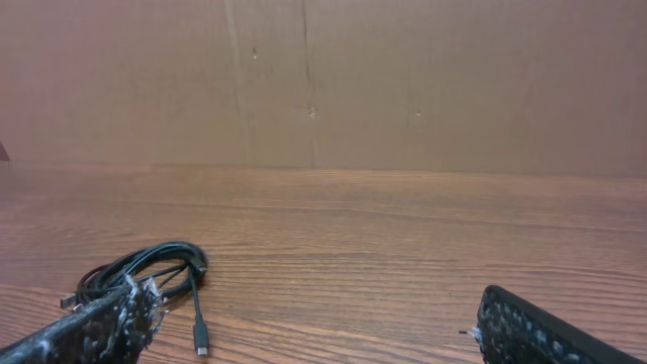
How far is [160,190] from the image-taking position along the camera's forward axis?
0.620 meters

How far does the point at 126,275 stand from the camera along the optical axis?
1.267 feet

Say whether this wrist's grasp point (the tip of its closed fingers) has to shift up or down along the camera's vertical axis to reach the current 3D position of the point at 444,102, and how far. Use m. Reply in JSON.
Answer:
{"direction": "up", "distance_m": 0.168}

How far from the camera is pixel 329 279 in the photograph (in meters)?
0.371

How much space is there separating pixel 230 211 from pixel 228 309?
21.1 cm

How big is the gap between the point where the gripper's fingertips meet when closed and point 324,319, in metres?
0.248

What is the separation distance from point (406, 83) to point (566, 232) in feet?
1.057

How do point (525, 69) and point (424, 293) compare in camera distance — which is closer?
point (424, 293)

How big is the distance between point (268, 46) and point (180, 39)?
17.6cm

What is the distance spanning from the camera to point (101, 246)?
462 millimetres

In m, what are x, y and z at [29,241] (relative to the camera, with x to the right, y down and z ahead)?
(-0.436, 0.091, 0.487)

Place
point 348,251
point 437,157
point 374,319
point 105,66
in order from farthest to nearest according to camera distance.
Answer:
point 105,66 → point 437,157 → point 348,251 → point 374,319

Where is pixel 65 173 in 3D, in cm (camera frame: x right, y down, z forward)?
(-57.8, -1.6, 73.5)

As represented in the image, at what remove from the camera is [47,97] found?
0.742 meters

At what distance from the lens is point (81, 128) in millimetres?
756

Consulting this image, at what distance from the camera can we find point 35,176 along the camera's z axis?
73.5 centimetres

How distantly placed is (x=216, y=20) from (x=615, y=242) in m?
0.683

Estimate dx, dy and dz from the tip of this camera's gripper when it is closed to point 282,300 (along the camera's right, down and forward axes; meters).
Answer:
(-0.040, 0.093, 0.252)

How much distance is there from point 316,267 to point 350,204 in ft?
0.510

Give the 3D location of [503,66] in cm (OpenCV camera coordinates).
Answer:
(29.3, -18.2, 52.0)

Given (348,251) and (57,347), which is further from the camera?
(348,251)

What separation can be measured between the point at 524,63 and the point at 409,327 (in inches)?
17.71

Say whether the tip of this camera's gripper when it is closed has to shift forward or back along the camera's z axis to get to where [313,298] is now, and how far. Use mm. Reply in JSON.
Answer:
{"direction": "forward", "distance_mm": 251}

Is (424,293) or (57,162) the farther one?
(57,162)

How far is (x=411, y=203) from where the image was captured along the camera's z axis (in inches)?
20.16

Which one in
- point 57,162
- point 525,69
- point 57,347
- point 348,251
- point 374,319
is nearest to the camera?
point 57,347

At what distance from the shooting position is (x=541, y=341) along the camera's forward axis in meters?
0.070
